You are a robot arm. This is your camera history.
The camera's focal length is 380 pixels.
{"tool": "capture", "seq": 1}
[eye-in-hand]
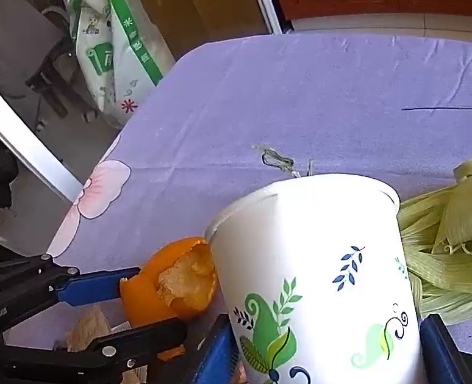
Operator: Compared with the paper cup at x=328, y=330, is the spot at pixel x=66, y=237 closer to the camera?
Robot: No
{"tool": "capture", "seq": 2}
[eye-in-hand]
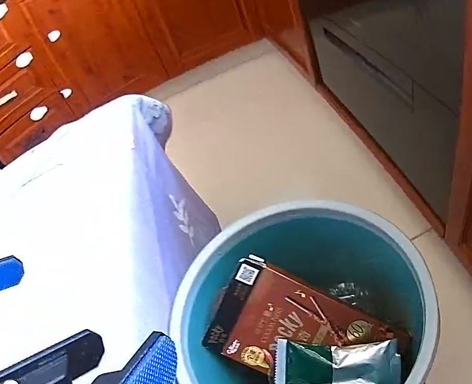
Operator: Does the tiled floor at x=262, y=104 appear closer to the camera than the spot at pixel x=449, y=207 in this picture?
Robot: No
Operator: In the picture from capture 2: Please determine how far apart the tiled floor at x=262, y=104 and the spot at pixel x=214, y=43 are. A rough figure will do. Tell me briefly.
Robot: About 15 inches.
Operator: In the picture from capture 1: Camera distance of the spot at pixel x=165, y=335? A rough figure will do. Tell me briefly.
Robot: I'd estimate 7 inches.
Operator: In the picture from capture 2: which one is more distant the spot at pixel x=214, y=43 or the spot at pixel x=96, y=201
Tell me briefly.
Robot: My answer is the spot at pixel x=214, y=43.
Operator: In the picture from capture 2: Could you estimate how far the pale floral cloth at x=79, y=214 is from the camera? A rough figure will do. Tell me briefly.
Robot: Its depth is about 16 inches.
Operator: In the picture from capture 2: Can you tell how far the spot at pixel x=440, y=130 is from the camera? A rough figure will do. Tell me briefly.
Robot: Depth: 19 inches.
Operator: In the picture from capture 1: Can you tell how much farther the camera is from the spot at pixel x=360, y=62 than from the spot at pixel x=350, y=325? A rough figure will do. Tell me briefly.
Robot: 10 inches farther.
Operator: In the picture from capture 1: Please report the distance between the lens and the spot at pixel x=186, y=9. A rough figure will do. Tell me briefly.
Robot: 37 inches, roughly.
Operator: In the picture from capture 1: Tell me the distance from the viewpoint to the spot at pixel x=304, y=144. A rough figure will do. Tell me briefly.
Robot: About 11 inches from the camera.
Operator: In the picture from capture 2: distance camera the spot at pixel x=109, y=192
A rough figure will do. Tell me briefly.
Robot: Roughly 16 inches from the viewpoint.
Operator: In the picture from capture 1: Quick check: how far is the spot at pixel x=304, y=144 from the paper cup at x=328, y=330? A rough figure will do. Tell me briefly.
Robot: About 9 inches, straight-line.
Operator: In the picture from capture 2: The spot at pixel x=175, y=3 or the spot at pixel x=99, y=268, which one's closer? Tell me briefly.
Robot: The spot at pixel x=99, y=268 sits closer.
